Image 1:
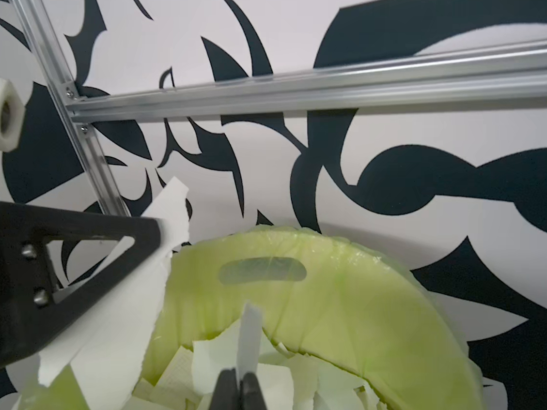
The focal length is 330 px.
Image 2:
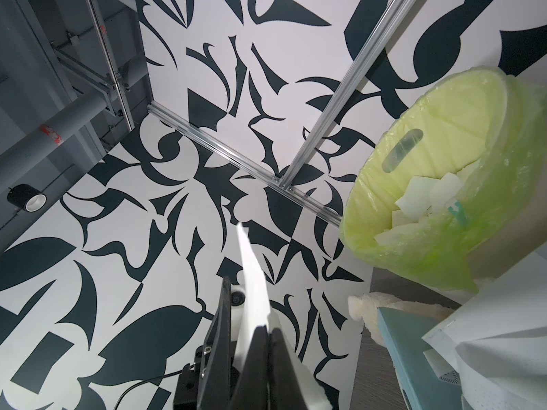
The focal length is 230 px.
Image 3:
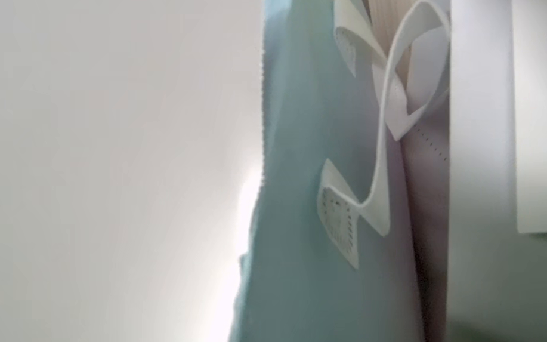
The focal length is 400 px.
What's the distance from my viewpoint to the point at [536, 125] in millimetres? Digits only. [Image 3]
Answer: 124
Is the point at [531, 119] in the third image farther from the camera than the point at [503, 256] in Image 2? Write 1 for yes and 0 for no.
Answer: 0
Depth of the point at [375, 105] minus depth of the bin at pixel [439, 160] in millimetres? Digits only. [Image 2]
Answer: 96
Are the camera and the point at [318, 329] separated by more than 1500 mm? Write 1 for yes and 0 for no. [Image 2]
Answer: 0
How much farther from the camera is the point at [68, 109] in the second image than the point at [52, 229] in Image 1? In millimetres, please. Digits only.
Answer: 1888
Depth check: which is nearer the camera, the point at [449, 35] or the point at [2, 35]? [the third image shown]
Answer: point at [2, 35]
